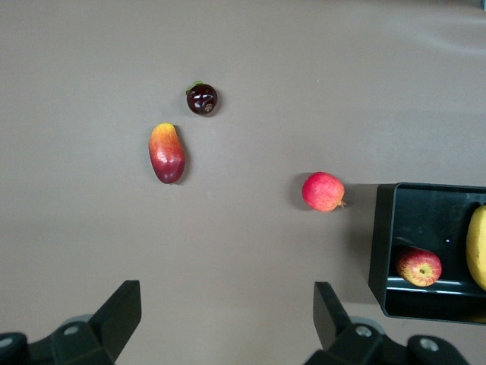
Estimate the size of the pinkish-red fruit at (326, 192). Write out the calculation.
True size ≈ 7.8 cm
Edges: (301, 192), (344, 192)
Apparent size = 344 - 301 = 43 px
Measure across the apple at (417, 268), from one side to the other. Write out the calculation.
True size ≈ 6.7 cm
Edges: (413, 283), (424, 249)
Apparent size = √((424 - 413)² + (283 - 249)²) = 36 px
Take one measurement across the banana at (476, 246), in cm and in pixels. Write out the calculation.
True size ≈ 14.2 cm
Edges: (476, 209), (476, 281)
Apparent size = 281 - 209 = 72 px
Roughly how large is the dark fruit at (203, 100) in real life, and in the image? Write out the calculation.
True size ≈ 6.0 cm
Edges: (191, 87), (212, 110)
Apparent size = √((212 - 191)² + (110 - 87)²) = 31 px
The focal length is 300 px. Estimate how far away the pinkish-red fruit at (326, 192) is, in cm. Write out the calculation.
Distance from the camera = focal length · true size / apparent size = 300 · 7.8 / 43 = 54.4 cm
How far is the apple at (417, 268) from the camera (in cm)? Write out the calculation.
Distance from the camera = focal length · true size / apparent size = 300 · 6.7 / 36 = 55.8 cm
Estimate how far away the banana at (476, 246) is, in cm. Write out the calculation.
Distance from the camera = focal length · true size / apparent size = 300 · 14.2 / 72 = 59.2 cm
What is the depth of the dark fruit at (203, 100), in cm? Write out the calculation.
Distance from the camera = focal length · true size / apparent size = 300 · 6.0 / 31 = 58.1 cm
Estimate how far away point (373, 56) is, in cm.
58.4
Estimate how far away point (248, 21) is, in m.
0.596
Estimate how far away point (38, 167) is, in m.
0.650
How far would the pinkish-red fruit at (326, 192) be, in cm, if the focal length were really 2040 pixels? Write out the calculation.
Distance from the camera = focal length · true size / apparent size = 2040 · 7.8 / 43 = 370.0 cm
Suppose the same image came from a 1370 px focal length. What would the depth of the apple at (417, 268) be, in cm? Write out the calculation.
Distance from the camera = focal length · true size / apparent size = 1370 · 6.7 / 36 = 255.0 cm
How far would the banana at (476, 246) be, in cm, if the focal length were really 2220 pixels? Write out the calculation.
Distance from the camera = focal length · true size / apparent size = 2220 · 14.2 / 72 = 437.8 cm
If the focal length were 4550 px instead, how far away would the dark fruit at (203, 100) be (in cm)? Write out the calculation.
Distance from the camera = focal length · true size / apparent size = 4550 · 6.0 / 31 = 880.6 cm
